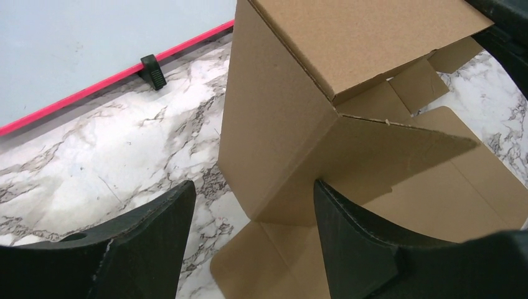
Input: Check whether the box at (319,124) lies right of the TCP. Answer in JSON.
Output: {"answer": true}
